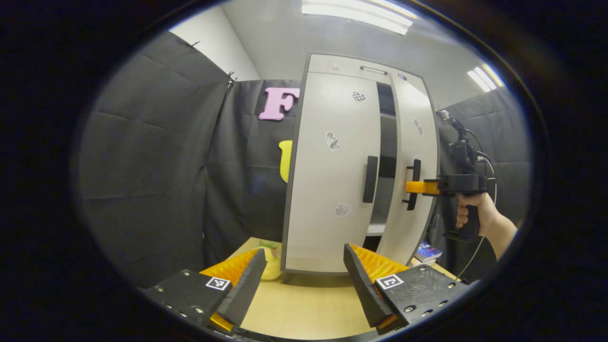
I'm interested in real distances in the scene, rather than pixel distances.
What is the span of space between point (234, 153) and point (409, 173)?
3.307 ft

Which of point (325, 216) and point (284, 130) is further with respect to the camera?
point (284, 130)

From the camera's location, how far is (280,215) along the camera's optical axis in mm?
982

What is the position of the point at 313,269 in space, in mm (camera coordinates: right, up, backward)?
(40, -399, -451)

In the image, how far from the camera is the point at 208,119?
0.895 metres

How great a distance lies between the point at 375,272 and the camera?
0.273ft

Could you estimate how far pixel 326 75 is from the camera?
1.432ft

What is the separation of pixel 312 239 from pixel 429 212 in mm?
439

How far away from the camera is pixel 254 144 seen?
3.295 ft

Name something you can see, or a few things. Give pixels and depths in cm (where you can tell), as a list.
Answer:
- wooden table (304, 309)
- tall pale shoe cabinet (332, 166): 43.9 cm

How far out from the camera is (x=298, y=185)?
450 mm

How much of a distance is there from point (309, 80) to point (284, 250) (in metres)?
0.671

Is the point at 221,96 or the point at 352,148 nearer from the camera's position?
the point at 352,148

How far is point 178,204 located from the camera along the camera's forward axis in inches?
25.83

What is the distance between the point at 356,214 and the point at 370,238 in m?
0.135

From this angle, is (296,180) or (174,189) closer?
(296,180)

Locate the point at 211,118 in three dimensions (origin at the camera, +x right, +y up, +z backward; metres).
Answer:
(-0.684, 0.460, -0.923)

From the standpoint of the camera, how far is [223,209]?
37.90 inches
